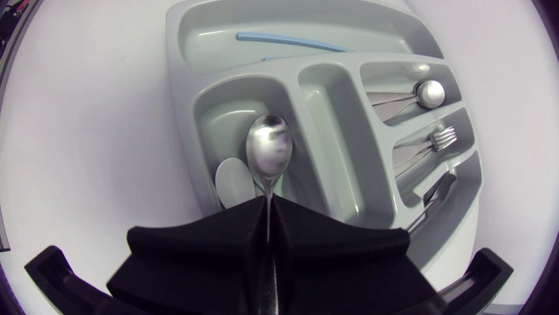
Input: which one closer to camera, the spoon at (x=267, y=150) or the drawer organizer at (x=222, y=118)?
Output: The spoon
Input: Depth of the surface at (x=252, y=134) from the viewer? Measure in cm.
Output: 11.6 centimetres
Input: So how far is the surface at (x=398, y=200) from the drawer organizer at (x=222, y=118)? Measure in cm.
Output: 13.9 centimetres
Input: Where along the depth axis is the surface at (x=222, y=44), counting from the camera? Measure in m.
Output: 0.154 metres
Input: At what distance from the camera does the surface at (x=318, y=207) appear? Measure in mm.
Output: 115 millimetres
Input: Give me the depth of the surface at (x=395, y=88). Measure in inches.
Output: 8.0 inches
